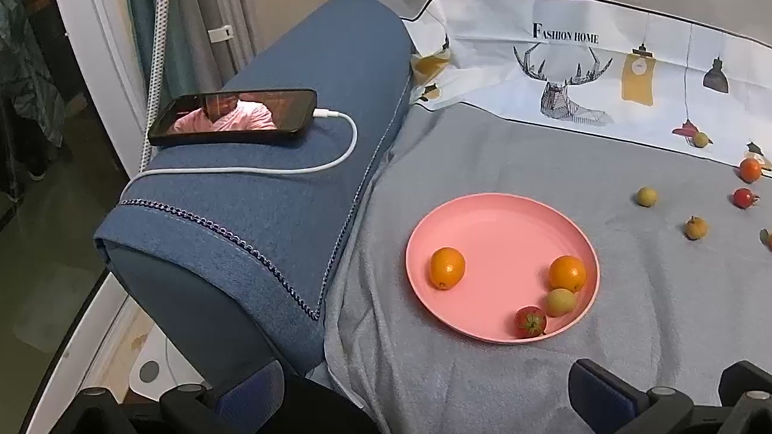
After swapping the green fruit at [559, 301] with the blue armrest at [274, 191], is the blue armrest at [274, 191] on the left or right side of the green fruit at [559, 301], as seen by the camera?
right
Facing the camera, which way do I nudge the blue armrest at [274, 191] so it gets nearer the green fruit at [559, 301], my left or right?
left
If a loop walks image rows from top to bottom, which of the red tomato at [531, 322] or the blue armrest at [274, 191] does it hit last?
the red tomato
